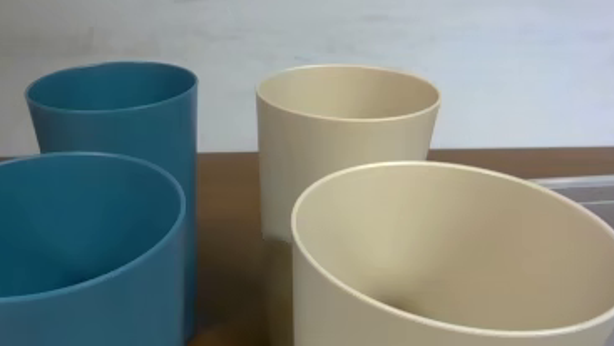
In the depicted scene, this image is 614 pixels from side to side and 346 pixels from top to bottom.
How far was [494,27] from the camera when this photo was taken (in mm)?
605

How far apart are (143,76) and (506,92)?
0.450 metres

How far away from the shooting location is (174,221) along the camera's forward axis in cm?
16.7

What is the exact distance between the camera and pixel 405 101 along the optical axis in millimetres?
298

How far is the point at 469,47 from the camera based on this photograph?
0.612 metres

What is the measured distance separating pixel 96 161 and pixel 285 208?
0.107 metres

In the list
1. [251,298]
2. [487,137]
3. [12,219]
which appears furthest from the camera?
[487,137]

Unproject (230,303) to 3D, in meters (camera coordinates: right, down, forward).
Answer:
(-0.055, 0.094, 0.380)

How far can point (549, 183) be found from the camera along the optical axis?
13.93 inches

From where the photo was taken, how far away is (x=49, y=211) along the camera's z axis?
19.1 cm

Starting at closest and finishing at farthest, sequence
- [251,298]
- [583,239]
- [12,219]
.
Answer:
1. [583,239]
2. [12,219]
3. [251,298]

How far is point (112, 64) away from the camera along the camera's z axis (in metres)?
0.312

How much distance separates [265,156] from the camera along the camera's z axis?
276mm

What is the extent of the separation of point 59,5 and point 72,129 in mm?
364

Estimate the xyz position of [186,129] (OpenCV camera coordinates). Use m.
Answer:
(-0.061, -0.022, 0.269)

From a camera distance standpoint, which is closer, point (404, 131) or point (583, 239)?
point (583, 239)

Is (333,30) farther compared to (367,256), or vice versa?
(333,30)

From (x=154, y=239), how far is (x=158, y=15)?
1.395 ft

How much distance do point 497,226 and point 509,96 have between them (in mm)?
484

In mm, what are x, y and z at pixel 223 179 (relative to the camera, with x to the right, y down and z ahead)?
(-88, 7, 562)

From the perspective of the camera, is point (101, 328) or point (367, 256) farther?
point (367, 256)

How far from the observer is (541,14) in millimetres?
606

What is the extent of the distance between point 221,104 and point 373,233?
0.429 metres
